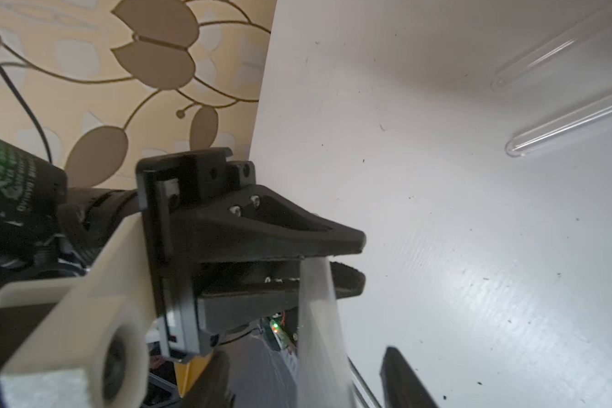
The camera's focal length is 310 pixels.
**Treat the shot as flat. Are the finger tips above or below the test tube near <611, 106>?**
Below.

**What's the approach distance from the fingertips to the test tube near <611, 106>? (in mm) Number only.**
120

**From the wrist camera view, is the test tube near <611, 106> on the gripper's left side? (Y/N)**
N.

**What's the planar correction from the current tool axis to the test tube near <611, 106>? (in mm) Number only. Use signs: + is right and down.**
[180, -50]

